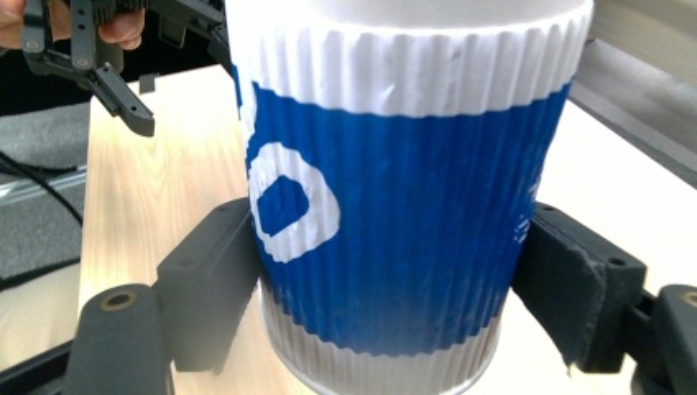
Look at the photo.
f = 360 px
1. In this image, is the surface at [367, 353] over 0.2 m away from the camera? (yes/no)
no
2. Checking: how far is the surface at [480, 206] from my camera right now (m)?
roughly 0.059 m
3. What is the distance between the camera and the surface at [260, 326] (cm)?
roughly 28.5 cm
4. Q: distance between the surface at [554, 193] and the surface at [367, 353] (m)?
roughly 0.375 m
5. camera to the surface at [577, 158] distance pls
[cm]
roughly 41.1 cm
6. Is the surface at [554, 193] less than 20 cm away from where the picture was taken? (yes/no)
no
